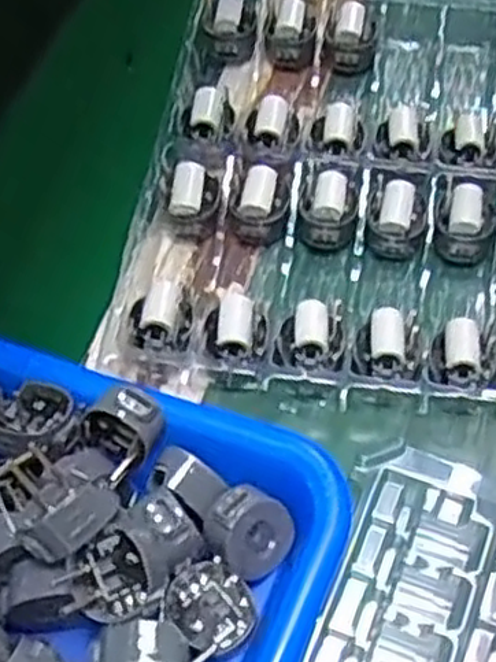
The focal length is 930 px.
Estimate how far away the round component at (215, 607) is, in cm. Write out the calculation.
Endpoints: (176, 572), (244, 641)
Actual size ~ 3.0 cm
Size in pixels = sqrt((244 - 176)**2 + (641 - 572)**2) = 97 px
Depth = focal length * actual size / size in pixels = 930 * 3.0 / 97 = 28.8 cm
